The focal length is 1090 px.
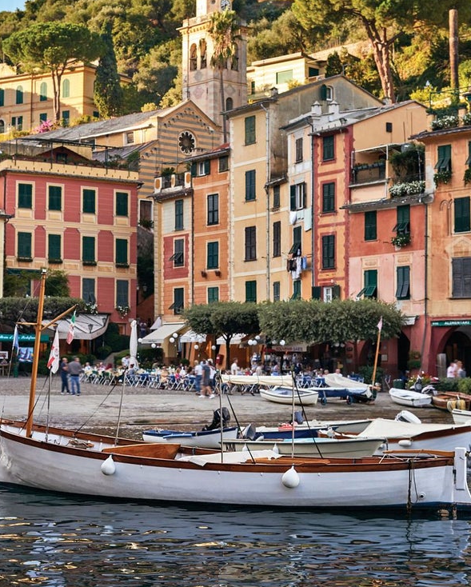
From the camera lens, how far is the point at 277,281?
63.0m

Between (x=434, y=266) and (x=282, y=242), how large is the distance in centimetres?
1162

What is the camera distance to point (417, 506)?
19.5 m

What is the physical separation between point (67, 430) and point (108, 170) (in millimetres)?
51188

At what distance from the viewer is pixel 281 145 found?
2552 inches

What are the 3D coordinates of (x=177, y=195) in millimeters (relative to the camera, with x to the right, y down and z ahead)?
(-3732, -6342, 70811)

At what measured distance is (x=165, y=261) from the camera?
72.4 metres

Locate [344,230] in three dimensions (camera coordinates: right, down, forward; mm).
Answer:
(5797, -3343, 58319)

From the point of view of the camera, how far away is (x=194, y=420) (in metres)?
35.8

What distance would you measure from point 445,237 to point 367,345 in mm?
6810

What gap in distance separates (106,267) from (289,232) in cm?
1602

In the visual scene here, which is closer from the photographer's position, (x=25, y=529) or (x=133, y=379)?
(x=25, y=529)

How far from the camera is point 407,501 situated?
1940 cm

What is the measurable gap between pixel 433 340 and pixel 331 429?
28487mm

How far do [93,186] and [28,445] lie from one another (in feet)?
173

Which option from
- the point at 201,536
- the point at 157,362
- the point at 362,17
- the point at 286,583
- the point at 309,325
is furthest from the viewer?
the point at 362,17

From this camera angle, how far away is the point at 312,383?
1906 inches

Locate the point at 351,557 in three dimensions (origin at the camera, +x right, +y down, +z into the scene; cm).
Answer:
(168, 382, 1571)

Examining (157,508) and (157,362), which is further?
(157,362)

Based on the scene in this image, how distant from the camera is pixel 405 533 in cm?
1783

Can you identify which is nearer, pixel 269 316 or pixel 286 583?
pixel 286 583

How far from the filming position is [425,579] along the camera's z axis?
14079mm

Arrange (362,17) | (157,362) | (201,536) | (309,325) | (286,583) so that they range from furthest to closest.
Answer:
(362,17) → (157,362) → (309,325) → (201,536) → (286,583)
